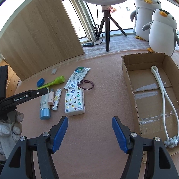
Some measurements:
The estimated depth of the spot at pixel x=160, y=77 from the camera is 0.185 metres.
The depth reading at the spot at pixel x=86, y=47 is 0.423 metres.
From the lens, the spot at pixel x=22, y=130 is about 0.273 metres away.
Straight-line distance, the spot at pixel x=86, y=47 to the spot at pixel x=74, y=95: 0.308 metres.
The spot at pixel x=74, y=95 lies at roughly 0.238 metres from the camera.
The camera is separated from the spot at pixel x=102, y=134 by 0.185 metres.
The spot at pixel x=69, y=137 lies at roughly 0.206 metres from the camera.
